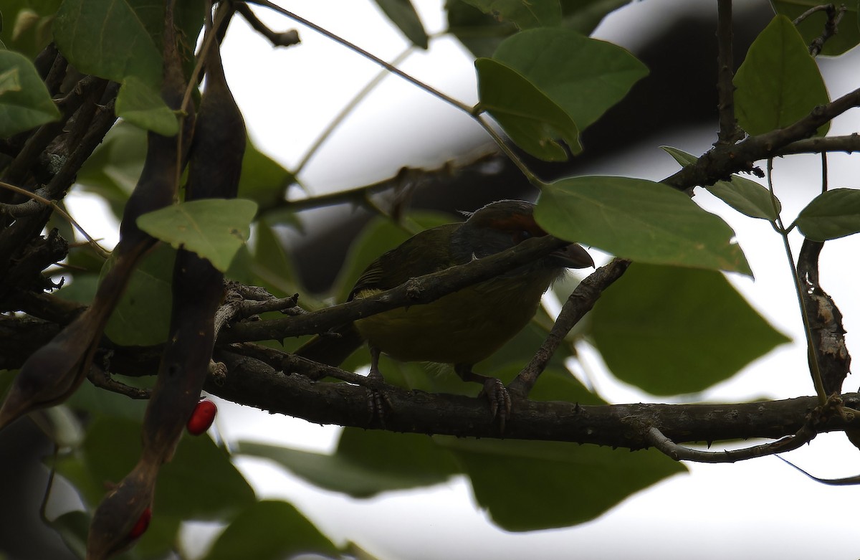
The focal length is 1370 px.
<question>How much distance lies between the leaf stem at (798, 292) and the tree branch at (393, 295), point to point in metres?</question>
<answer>0.165 metres</answer>
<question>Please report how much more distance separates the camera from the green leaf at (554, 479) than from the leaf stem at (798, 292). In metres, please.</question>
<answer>0.194 metres</answer>
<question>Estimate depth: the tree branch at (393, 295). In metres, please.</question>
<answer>0.570 metres</answer>
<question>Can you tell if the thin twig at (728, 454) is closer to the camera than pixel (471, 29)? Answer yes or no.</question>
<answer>Yes</answer>
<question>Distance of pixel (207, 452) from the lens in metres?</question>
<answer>0.732 metres</answer>
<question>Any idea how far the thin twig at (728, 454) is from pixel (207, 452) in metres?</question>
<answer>0.295 metres</answer>
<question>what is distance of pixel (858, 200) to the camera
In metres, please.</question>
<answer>0.558 metres</answer>
